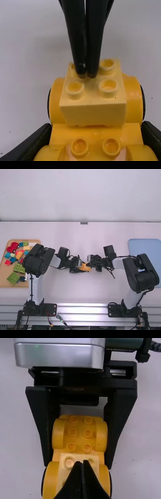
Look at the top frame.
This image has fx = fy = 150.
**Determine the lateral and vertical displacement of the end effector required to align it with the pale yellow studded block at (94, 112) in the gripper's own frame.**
0.1 cm left; 2.5 cm up.

